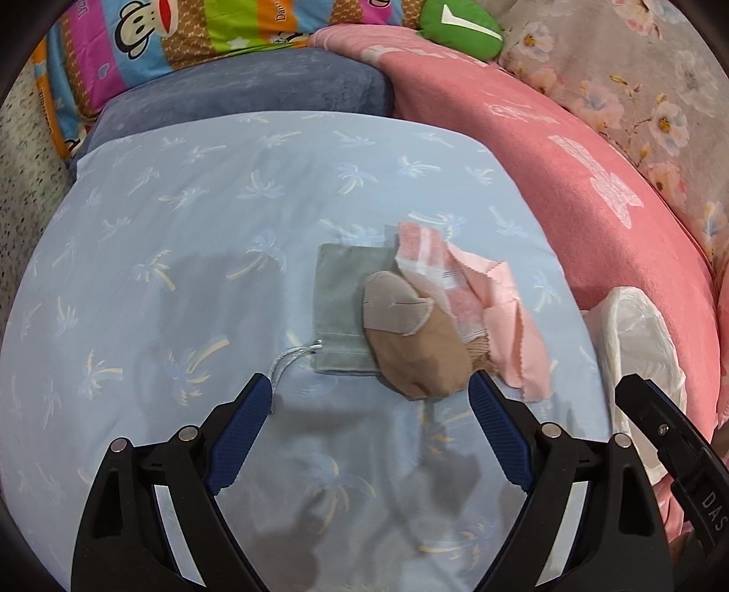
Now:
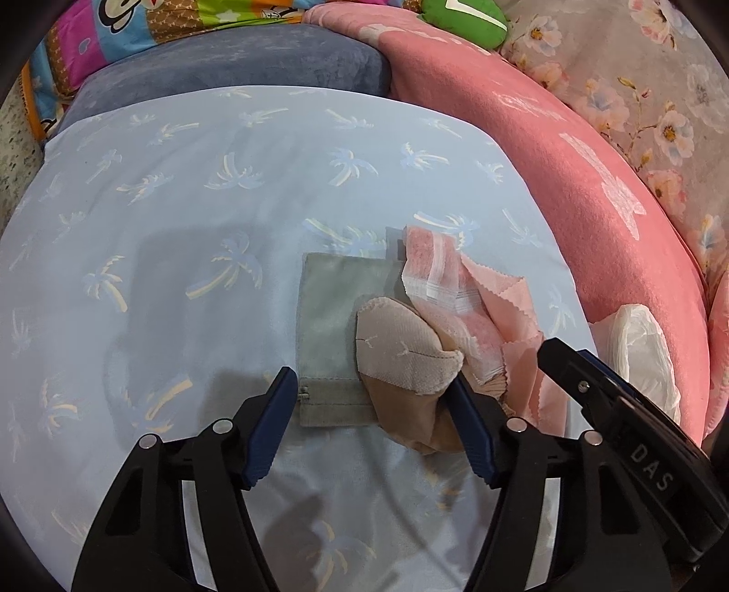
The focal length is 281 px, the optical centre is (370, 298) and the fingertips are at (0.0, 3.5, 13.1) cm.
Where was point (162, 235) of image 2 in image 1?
[203, 234]
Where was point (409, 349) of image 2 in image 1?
[395, 301]
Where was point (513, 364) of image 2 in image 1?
[493, 327]
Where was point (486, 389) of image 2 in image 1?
[469, 347]
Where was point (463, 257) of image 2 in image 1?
[449, 245]
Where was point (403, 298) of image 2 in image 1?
[395, 271]
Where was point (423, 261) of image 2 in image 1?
[413, 246]
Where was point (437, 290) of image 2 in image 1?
[426, 269]
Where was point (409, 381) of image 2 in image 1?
[397, 326]
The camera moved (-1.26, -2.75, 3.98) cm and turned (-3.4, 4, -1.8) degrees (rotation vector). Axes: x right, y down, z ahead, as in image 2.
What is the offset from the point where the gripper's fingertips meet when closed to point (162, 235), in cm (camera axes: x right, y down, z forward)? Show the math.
In image 1: (203, 234)
Lens distortion: large, but it mostly cancels out here
Corrected for the turn = (203, 234) rotated by (3.4, -4, 1.8) degrees = (175, 207)
Disparity in y = 207 - 235 = -28 px
Pixels from centre = 207 - 298 = -91 px
Depth = (focal length * move down - pixels from centre * move ahead) / disparity = (281 * (-2.75) - (-91) * 3.98) / (-28) = (-772.75 - (-362.18)) / (-28) = -410.57 / (-28) = 14.7 cm
Right of the camera ≈ -14.0 cm
Down from the camera ≈ -4.2 cm
Offset = (right, down, depth) - fingertips = (-14.0, -4.2, 14.7) - (0.0, 3.5, 13.1) = (-14.0, -7.7, 1.6) cm
Would the fingertips close on that exact spot? no
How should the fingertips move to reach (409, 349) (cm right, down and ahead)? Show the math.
In image 1: (395, 301)
Lens distortion: small
Corrected for the turn = (395, 301) rotated by (3.4, -4, 1.8) degrees = (375, 285)
Disparity in y = 285 - 349 = -64 px
Pixels from centre = 285 - 298 = -13 px
Depth = (focal length * move down - pixels from centre * move ahead) / disparity = (281 * (-2.75) - (-13) * 3.98) / (-64) = (-772.75 - (-51.74)) / (-64) = -721.01 / (-64) = 11.3 cm
Right of the camera = (x - centre x) * depth / focal length = (409 - 370) * 11.3 / 281 = 1.6 cm
Down from the camera = (y - centre y) * depth / focal length = (349 - 298) * 11.3 / 281 = 2.1 cm
Offset = (right, down, depth) - fingertips = (1.6, 2.1, 11.3) - (0.0, 3.5, 13.1) = (1.6, -1.4, -1.8) cm
Would the fingertips close on that exact spot? maybe
